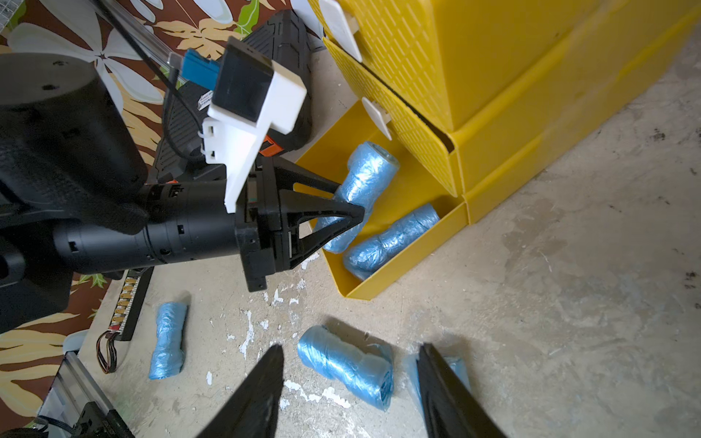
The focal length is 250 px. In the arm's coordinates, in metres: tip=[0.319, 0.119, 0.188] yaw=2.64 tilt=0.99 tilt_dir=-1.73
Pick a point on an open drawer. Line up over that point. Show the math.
Open drawer: at (402, 271)
Spot straight below the gripper: (434, 350)
Gap right in the picture: about -0.018 m
Gap up in the picture: about 0.069 m
Picture right, in the arm's axes = (cos(yaw), sin(yaw)) = (cos(2.64), sin(2.64)) = (-0.877, 0.481)
Picture up, in the arm's axes = (-sin(yaw), cos(yaw)) = (-0.481, -0.877)
Move = gap right * picture right + gap up * picture up = -0.018 * (-0.877, 0.481) + 0.069 * (-0.481, -0.877) = (-0.017, -0.069) m
Goal = tip + move = (0.319, 0.119) + (-0.017, -0.069) = (0.302, 0.050) m
Length of the move = sqrt((-0.017)^2 + (-0.069)^2) = 0.071 m
Lined up before moving (within 0.02 m)? 0.071 >= 0.02, so no
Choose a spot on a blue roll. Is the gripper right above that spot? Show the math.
Blue roll: at (373, 166)
Spot straight below the gripper: (434, 350)
Gap right in the picture: about -0.010 m
Gap up in the picture: about 0.127 m
Picture right, in the arm's axes = (cos(yaw), sin(yaw)) = (cos(2.64), sin(2.64)) = (-0.877, 0.481)
Picture up, in the arm's axes = (-sin(yaw), cos(yaw)) = (-0.481, -0.877)
Move = gap right * picture right + gap up * picture up = -0.010 * (-0.877, 0.481) + 0.127 * (-0.481, -0.877) = (-0.052, -0.116) m
Goal = tip + move = (0.319, 0.119) + (-0.052, -0.116) = (0.267, 0.003) m
Length of the move = sqrt((-0.052)^2 + (-0.116)^2) = 0.127 m
Lined up (within 0.02 m)? 0.127 >= 0.02, so no
